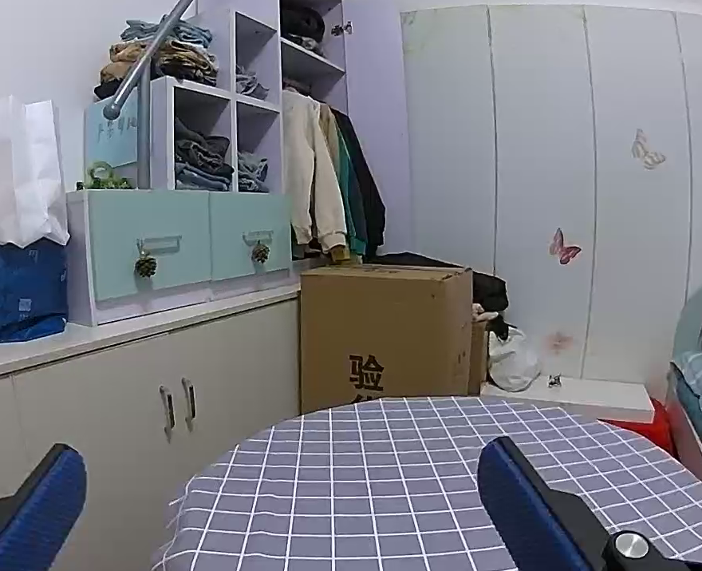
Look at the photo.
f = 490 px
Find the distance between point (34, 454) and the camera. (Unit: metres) 0.70 metres
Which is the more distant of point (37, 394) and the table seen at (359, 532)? point (37, 394)
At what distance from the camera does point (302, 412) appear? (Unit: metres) 1.48 metres
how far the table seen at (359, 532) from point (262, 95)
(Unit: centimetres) 145 centimetres
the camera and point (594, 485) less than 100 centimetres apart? yes
